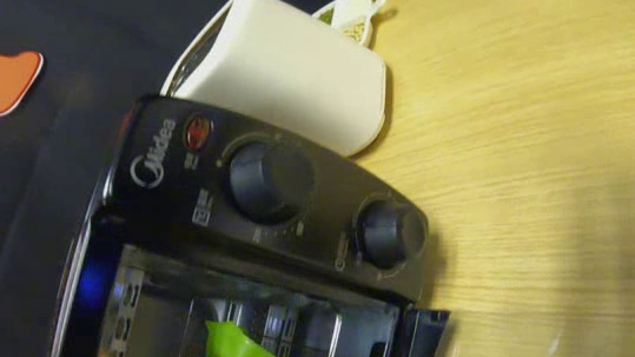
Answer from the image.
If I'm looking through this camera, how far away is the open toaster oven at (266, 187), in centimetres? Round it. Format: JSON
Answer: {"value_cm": 13}
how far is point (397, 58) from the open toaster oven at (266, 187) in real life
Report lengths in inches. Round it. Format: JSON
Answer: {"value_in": 11}
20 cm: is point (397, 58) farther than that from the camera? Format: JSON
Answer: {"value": true}
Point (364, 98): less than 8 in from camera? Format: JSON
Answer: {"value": false}
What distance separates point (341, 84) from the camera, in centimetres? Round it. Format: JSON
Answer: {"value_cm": 28}
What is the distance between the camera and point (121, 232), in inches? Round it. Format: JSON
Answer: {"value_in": 4}
